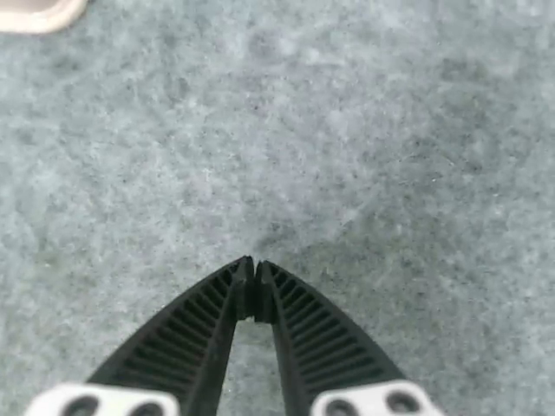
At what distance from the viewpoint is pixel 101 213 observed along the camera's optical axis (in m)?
0.144

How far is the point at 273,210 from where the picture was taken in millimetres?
143

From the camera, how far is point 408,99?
14.4 cm

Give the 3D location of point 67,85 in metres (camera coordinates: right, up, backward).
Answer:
(-0.076, 0.046, -0.148)

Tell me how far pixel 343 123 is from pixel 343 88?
1.3 cm

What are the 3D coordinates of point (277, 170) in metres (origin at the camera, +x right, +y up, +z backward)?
(0.002, 0.014, -0.144)

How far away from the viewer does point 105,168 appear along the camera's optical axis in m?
0.145

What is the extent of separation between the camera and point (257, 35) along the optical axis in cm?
14.7

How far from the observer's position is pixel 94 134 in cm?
14.6

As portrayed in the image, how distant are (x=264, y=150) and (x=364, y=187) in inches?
1.54

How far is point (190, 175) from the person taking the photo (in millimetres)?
145

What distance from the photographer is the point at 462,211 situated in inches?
5.56

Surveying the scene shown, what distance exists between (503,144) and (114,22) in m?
0.150

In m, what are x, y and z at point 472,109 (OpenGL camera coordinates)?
(0.073, 0.036, -0.143)

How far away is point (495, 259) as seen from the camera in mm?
140

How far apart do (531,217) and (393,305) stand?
0.058 meters

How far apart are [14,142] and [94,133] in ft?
0.099

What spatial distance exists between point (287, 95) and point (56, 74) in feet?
0.285
